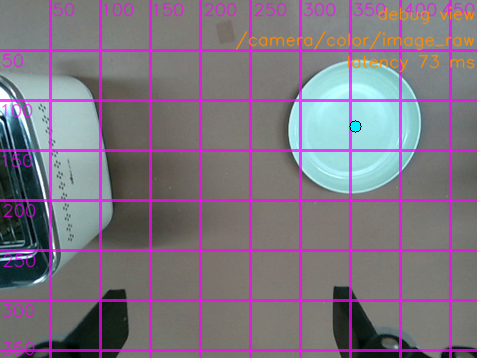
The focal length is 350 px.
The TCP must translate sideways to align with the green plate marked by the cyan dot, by 16.6 centimeters to the right.
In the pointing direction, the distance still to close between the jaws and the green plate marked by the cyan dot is 38.3 centimeters.
